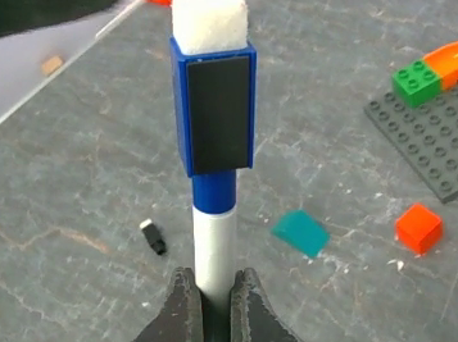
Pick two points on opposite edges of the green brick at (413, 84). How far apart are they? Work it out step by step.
Physical size ≈ 3.8 cm
Edges: (397, 94), (435, 72)
Size in pixels = √((435 − 397)² + (94 − 72)²) = 44 px
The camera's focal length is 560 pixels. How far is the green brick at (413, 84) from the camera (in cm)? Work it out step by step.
Depth = focal length × physical size / size in pixels = 560 × 3.8 / 44 = 48.4 cm
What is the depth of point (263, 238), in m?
0.491
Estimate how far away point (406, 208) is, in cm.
46.0
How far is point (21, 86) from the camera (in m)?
0.800
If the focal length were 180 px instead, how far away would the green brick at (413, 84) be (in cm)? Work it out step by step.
Depth = focal length × physical size / size in pixels = 180 × 3.8 / 44 = 15.5 cm
